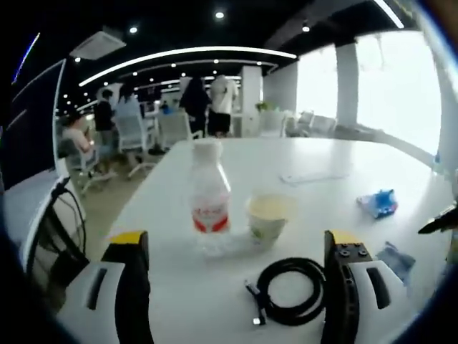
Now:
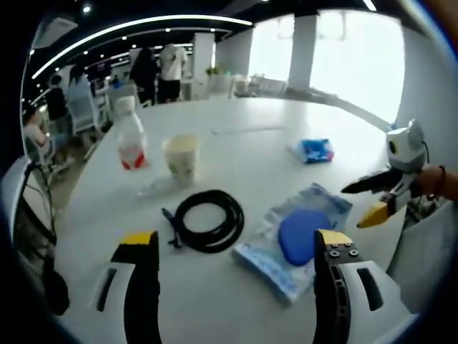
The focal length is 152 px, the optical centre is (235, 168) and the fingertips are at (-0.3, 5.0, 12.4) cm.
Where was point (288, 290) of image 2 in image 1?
out of view
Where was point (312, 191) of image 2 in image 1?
[386, 252]
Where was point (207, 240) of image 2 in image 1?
[293, 314]
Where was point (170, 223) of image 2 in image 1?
[254, 298]
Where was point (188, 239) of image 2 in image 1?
[273, 313]
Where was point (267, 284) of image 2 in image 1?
out of view
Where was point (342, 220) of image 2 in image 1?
[407, 277]
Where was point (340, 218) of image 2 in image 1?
[405, 276]
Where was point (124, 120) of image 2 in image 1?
[202, 170]
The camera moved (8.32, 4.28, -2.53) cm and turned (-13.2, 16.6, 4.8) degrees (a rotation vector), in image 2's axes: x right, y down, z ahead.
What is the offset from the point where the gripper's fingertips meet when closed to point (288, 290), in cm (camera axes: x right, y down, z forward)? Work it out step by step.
Match in image 1: out of view, so can't triangulate
Depth by eye ~ 11.9 cm
Right of the camera ~ 5.8 cm
Down from the camera ~ 13.3 cm
From the fingertips = (right, down, depth) - fingertips = (5.8, 13.3, 11.9) - (-0.3, 5.0, 12.4) = (6.1, 8.3, -0.5) cm
If I closed now, would that point be between the fingertips? no
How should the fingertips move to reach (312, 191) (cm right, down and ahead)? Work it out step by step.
Match in image 1: (386, 252)
Lens distortion: too large to triangulate
Depth by eye ~ 26.0 cm
Right of the camera ~ 14.6 cm
Down from the camera ~ 4.4 cm
From the fingertips = (right, down, depth) - fingertips = (14.6, 4.4, 26.0) - (-0.3, 5.0, 12.4) = (14.9, -0.6, 13.6) cm
If I closed now, would that point be between the fingertips? no
